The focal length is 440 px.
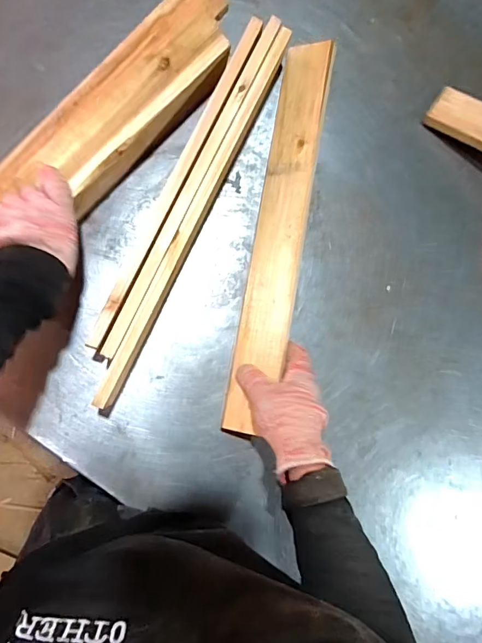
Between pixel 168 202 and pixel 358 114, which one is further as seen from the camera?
pixel 358 114

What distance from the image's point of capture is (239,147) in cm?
56.7

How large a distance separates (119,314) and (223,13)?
412 mm

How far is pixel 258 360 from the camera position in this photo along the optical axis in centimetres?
50.2

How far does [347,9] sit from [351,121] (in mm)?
152

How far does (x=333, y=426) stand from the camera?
0.55m

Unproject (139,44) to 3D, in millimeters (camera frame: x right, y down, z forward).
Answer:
(-125, -340, 540)

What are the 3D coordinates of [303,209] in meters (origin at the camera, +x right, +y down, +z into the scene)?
(0.074, -0.132, 0.517)

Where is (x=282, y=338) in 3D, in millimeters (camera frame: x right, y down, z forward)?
(48, 19, 503)

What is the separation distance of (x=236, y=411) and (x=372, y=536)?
0.24 metres

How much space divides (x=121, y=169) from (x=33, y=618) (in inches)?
18.73

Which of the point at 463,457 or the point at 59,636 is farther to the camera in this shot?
the point at 463,457

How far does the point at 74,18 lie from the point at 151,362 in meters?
0.45

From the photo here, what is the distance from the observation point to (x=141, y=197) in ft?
1.79

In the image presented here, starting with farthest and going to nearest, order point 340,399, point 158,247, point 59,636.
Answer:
point 340,399 > point 158,247 > point 59,636

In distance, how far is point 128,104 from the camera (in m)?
0.51

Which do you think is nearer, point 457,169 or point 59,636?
point 59,636

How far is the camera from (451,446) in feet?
1.87

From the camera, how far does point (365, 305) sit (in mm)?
567

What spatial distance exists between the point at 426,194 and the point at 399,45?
0.21 meters

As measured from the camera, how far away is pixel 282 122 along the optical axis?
1.820 ft

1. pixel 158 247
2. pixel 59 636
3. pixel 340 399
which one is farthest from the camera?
pixel 340 399

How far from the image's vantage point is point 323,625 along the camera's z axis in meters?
0.21
